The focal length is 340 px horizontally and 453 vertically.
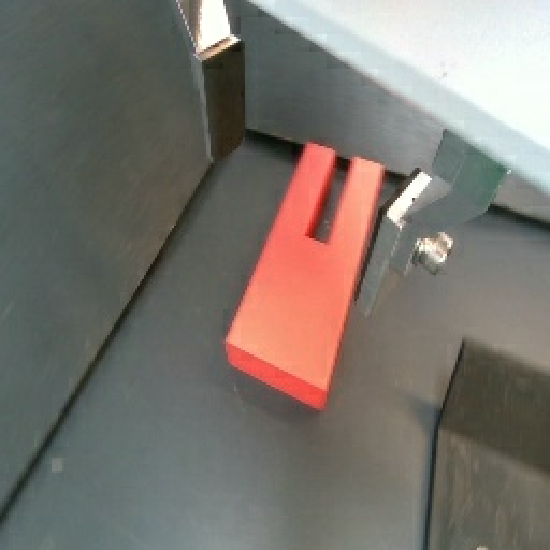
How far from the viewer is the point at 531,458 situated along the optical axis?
17.7 cm

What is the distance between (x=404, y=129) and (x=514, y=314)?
0.432ft

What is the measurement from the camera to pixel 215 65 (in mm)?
150

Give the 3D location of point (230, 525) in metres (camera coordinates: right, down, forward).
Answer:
(-0.020, 0.099, 0.177)

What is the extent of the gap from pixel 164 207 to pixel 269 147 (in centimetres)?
11.1

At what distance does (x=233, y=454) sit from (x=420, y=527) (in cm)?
10.4

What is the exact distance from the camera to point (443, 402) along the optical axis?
20.3 cm

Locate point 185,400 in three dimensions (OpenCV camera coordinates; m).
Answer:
(-0.051, 0.058, 0.209)

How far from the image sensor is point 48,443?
19.9cm

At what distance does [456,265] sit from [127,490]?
0.25 metres

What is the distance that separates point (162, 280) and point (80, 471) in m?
0.10

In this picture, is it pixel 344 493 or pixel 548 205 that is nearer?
pixel 344 493

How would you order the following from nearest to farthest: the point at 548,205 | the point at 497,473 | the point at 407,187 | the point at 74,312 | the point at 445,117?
the point at 445,117 < the point at 407,187 < the point at 497,473 < the point at 74,312 < the point at 548,205

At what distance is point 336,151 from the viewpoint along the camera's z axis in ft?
0.95

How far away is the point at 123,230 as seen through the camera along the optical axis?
23.6 centimetres

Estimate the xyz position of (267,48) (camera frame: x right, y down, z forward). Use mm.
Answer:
(-1, -154, 300)

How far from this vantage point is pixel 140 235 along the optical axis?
0.24 metres

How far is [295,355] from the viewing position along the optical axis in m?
0.19

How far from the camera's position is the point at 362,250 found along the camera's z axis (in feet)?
0.75

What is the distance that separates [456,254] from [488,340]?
0.06 metres

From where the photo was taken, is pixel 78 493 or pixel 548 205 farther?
pixel 548 205

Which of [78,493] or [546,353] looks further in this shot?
[546,353]

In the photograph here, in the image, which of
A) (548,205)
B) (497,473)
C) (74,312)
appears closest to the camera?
(497,473)
